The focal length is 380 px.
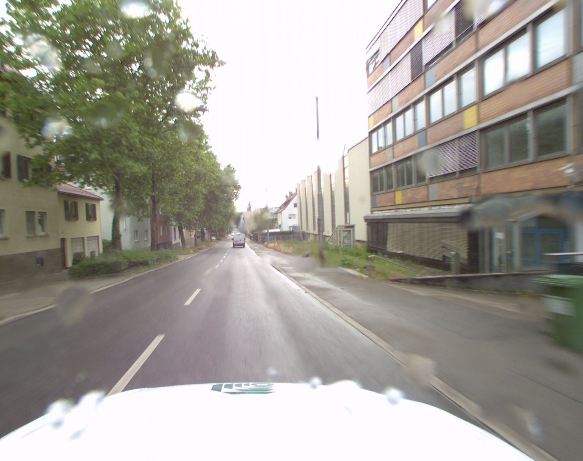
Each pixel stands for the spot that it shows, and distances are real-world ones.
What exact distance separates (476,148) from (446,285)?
8832mm

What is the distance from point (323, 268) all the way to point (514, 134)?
10.9 meters

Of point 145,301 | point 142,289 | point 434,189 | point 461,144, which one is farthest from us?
point 434,189

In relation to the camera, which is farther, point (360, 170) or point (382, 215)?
point (360, 170)

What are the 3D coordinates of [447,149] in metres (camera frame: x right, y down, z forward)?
(8.32, -4.32, 22.44)

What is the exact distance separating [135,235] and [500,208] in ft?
116

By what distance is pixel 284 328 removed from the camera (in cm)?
653

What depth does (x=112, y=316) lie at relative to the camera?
7353 millimetres

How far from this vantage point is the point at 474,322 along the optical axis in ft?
22.3

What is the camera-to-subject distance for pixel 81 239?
2723cm

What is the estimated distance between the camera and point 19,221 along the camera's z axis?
60.2ft

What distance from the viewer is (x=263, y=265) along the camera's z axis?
22269mm

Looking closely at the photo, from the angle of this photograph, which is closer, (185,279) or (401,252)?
(185,279)

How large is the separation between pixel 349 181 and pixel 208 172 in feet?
49.4

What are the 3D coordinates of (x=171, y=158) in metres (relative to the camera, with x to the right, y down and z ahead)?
(-8.48, -4.92, 25.75)

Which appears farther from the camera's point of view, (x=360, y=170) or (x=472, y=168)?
(x=360, y=170)

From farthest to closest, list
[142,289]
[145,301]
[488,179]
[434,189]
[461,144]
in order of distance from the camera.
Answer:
[434,189], [461,144], [488,179], [142,289], [145,301]

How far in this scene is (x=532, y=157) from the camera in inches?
648

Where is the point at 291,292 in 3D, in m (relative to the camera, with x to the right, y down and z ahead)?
(-0.06, 1.78, 11.18)

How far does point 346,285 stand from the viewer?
11.9m

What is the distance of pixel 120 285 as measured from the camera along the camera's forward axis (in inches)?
515

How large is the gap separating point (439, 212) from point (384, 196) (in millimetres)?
9535

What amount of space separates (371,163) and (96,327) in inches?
1192
